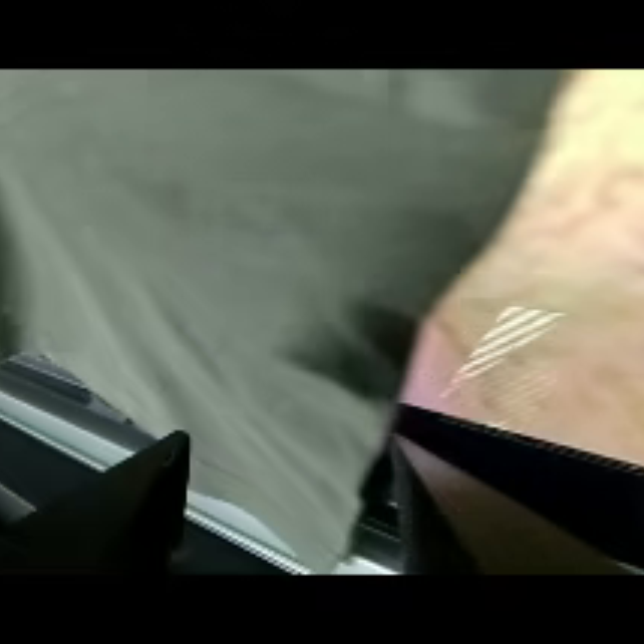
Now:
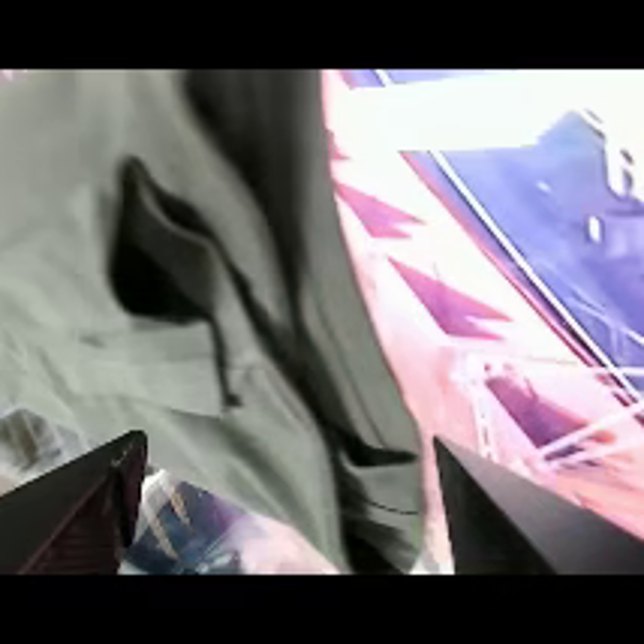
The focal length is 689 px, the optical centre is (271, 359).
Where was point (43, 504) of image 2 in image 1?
on the gripper
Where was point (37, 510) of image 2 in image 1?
on the gripper
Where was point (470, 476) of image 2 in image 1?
on the gripper
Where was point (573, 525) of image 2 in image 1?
on the gripper
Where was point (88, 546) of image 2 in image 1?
on the gripper
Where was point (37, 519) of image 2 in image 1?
on the gripper
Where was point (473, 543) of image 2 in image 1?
on the gripper
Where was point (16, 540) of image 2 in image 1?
on the gripper
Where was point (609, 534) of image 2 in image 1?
on the gripper
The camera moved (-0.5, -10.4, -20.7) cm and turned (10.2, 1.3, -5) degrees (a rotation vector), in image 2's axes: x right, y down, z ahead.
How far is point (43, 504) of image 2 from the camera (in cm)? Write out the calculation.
Same point in image 1: it moves with the camera, so can't triangulate
Depth ≈ 14.9 cm
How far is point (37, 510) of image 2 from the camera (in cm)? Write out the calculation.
Same point in image 1: it moves with the camera, so can't triangulate
Depth ≈ 14.6 cm
